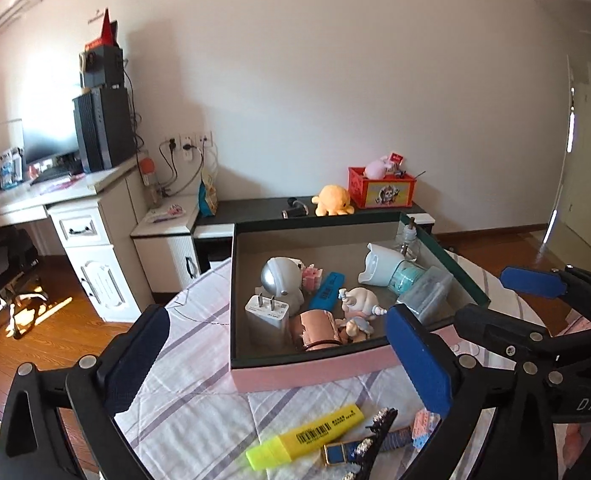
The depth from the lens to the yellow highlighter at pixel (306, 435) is 168 millimeters.
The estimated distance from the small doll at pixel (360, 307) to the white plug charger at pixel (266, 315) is 100 millimeters.
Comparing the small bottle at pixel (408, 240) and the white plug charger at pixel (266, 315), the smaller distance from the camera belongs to the white plug charger.
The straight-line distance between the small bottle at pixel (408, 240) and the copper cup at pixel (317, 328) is 219 millimeters.
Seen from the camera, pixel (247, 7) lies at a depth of 901 millimeters.
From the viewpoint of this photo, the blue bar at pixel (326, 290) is 316 millimeters away.
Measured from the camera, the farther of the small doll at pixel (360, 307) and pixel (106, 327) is pixel (106, 327).
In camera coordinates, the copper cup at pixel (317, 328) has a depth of 238 millimeters.
